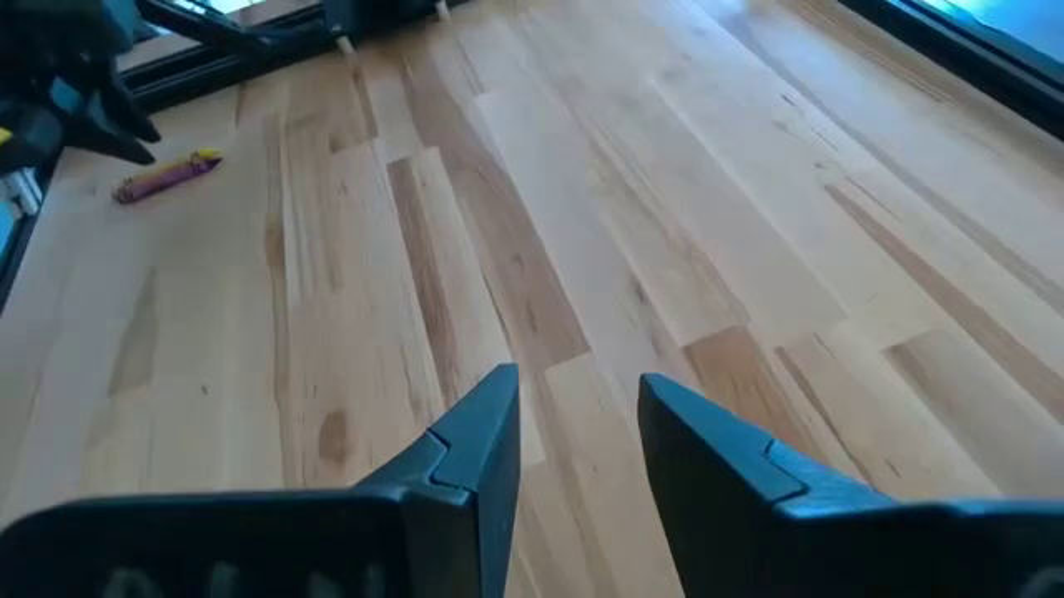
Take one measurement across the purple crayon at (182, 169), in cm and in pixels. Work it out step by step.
Actual size: about 9.9 cm
Edges: (113, 197), (220, 155)
Apparent size = sqrt((220 - 113)^2 + (197 - 155)^2) = 115 px
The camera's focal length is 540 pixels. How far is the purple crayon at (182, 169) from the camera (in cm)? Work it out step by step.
Depth = focal length * actual size / apparent size = 540 * 9.9 / 115 = 46.5 cm
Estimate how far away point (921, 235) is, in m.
0.310
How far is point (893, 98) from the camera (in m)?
0.378
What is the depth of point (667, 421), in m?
0.088
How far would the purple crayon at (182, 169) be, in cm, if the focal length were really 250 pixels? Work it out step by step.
Depth = focal length * actual size / apparent size = 250 * 9.9 / 115 = 21.5 cm
